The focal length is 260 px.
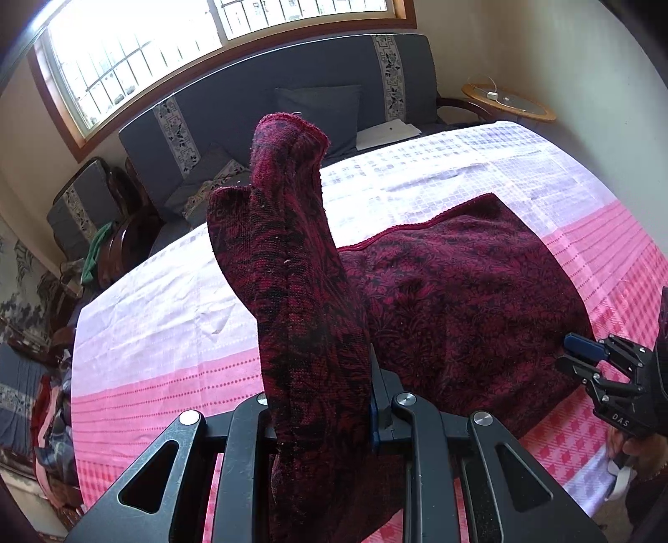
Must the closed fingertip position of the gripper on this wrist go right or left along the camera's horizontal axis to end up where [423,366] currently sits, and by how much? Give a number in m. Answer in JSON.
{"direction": "right", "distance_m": 0.071}

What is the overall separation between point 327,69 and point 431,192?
36.79 inches

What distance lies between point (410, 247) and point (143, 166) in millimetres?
1283

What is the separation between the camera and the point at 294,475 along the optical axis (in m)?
0.06

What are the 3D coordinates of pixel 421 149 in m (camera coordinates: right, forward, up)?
(0.176, 0.457, 0.275)

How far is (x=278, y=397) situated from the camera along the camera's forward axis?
68 millimetres

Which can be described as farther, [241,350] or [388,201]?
[388,201]

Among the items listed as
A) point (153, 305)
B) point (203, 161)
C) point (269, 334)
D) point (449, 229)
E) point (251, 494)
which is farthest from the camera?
point (203, 161)

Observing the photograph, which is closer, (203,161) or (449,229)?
(449,229)

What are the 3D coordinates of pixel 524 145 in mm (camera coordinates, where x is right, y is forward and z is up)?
(458, 429, 334)

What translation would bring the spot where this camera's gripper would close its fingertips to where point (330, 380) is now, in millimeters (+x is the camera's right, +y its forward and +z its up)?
(-1, -53, 4)

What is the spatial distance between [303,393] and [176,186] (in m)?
1.31

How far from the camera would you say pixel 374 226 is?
35.7 cm

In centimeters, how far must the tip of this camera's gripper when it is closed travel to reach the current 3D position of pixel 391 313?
9.8

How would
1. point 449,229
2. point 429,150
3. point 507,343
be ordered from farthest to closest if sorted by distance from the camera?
point 429,150 > point 449,229 > point 507,343

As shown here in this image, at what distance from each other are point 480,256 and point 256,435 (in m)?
0.26

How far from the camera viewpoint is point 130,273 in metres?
0.42

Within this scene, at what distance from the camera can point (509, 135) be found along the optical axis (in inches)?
18.10

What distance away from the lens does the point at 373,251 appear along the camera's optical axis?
10.33 inches

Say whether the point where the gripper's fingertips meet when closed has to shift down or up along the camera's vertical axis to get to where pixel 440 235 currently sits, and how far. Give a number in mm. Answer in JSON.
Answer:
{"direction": "up", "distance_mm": 88}

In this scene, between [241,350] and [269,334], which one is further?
[241,350]

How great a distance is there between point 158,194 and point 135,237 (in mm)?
305

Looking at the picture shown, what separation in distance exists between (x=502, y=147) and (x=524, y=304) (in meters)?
0.44

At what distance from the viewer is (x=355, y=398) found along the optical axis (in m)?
0.08

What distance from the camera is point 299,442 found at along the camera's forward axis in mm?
66

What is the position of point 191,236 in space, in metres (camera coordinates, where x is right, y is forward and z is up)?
(-0.275, 0.434, 0.089)

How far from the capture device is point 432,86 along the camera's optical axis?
3.216 ft
